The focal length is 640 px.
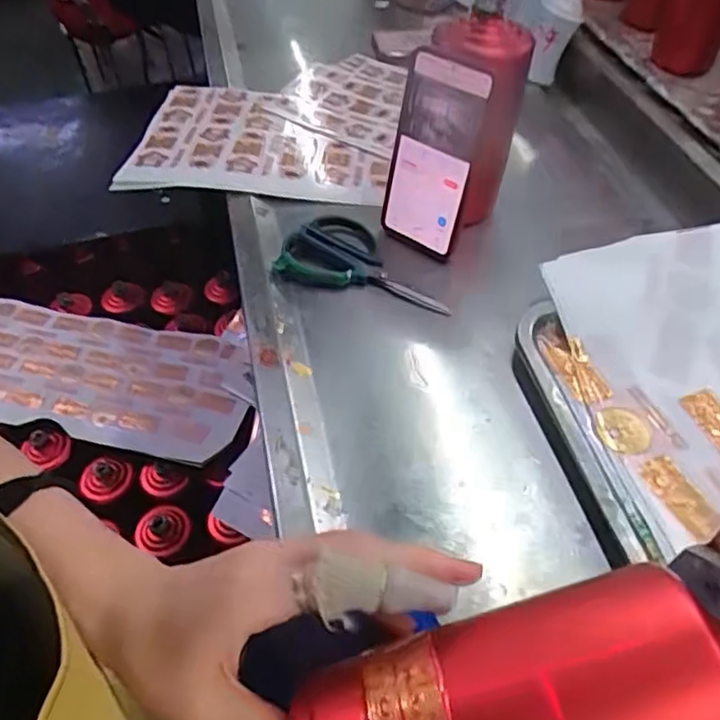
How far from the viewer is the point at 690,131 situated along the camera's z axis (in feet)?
2.435

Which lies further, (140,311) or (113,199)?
(113,199)

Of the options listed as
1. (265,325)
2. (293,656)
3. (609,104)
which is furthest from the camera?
(609,104)

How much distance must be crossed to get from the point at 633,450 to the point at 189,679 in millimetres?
335

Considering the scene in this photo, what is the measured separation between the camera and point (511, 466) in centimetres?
44.6

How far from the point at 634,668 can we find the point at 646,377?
30.8cm

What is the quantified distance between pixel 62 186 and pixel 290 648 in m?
1.363

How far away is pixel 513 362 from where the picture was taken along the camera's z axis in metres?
0.502

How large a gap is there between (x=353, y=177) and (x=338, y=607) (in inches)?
20.20

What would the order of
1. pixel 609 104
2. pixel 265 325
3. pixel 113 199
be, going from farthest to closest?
pixel 113 199, pixel 609 104, pixel 265 325

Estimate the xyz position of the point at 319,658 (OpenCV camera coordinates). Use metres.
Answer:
(-0.018, 0.132, 0.281)

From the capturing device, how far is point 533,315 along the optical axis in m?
0.517

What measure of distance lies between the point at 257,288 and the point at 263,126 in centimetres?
25.4

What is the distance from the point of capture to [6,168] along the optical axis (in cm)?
142.9

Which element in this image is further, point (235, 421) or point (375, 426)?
point (235, 421)

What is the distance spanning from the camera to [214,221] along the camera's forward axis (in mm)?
1197

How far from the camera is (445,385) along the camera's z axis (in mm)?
492

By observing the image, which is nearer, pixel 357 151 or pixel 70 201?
pixel 357 151

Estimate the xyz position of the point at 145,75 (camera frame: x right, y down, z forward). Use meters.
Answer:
(-0.596, -0.789, 1.765)

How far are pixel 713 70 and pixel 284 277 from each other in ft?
2.172

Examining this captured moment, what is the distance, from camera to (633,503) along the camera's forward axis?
0.421 m

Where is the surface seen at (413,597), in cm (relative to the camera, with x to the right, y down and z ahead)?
(2.2, 9.9, 26.7)

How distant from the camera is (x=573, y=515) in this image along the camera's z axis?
1.385ft
